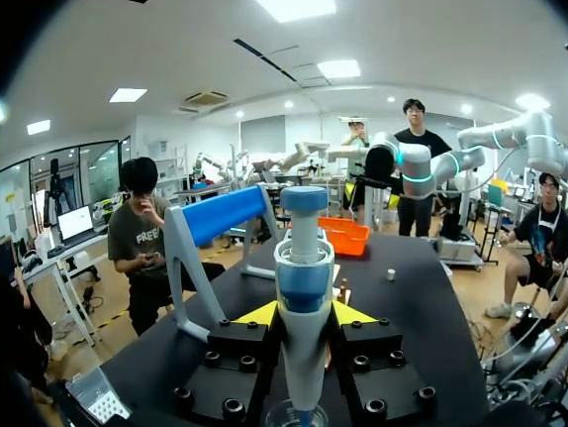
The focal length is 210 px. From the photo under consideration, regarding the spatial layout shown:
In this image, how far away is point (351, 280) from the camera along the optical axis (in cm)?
54.9

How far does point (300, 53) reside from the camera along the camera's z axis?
2.211 metres

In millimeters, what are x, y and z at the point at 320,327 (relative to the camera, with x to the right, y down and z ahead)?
(17, 57, 94)

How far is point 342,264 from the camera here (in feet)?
2.121

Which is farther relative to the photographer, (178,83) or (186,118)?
(186,118)

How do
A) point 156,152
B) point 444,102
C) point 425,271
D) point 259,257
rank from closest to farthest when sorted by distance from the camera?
point 425,271
point 259,257
point 444,102
point 156,152

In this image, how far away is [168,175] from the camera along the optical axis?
441.3 cm

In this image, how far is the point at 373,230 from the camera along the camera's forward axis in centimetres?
311.1

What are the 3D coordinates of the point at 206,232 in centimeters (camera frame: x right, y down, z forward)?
(-13.4, 3.1, 34.5)

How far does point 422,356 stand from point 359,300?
0.717ft

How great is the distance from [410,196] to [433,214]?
4503 millimetres

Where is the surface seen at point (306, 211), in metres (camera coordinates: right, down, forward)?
(0.009, -0.001, 0.085)

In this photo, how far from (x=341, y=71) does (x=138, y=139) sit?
4.265 meters

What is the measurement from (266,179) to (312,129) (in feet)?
11.106

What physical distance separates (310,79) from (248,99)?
4.976ft

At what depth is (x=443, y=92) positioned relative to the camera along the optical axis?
2510 mm

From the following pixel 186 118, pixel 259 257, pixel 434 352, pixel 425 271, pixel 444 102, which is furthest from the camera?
pixel 186 118

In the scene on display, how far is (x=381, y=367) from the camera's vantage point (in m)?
0.057

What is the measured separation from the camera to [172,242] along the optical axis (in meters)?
0.300

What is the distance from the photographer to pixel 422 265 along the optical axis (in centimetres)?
57.8

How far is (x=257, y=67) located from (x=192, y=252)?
3.287m

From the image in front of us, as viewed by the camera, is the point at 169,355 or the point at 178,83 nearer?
the point at 169,355

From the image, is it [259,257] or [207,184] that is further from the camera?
[207,184]
